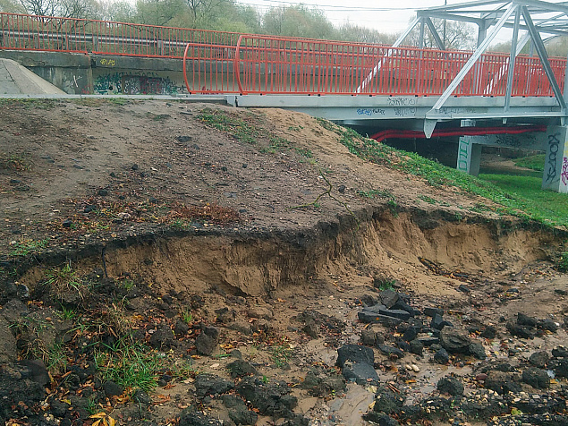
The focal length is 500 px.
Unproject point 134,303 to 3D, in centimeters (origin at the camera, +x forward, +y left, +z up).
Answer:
(556, 164, -100)

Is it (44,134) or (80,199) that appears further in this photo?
(44,134)

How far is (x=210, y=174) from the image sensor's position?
8.29m

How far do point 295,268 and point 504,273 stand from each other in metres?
4.41

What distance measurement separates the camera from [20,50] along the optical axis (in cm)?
1537

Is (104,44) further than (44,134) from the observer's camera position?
Yes

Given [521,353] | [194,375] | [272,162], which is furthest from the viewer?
[272,162]

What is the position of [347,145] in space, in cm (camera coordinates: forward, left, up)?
(1171, -148, 158)

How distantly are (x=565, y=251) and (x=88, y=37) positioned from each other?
634 inches

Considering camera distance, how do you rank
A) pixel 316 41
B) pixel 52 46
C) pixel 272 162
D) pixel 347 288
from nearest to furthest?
pixel 347 288 → pixel 272 162 → pixel 316 41 → pixel 52 46

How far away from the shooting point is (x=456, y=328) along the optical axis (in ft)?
22.1

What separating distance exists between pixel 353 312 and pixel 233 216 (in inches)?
82.8

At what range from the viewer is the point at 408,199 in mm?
9560

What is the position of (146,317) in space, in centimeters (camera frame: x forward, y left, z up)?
(554, 151, -114)

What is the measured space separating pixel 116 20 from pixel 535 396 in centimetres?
2880

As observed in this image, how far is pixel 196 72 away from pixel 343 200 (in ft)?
31.7

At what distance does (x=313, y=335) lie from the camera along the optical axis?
605 cm

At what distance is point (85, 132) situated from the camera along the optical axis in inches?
339

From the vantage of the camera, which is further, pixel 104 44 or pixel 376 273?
pixel 104 44

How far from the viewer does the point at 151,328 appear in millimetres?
5437

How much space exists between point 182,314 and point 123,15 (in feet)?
88.9

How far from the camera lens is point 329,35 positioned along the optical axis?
111 feet

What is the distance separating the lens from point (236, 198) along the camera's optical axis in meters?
7.70
